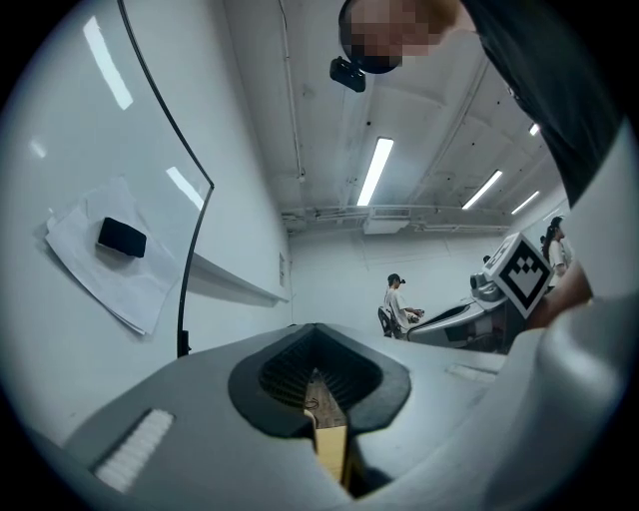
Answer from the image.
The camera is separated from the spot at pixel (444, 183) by 2.75 m.
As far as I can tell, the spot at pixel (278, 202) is 2.68 m from the camera.
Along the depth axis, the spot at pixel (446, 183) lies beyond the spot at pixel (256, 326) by 1.21 m.
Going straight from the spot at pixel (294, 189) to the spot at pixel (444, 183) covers 3.43 m.
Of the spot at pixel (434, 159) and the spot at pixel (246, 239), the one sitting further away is the spot at pixel (434, 159).
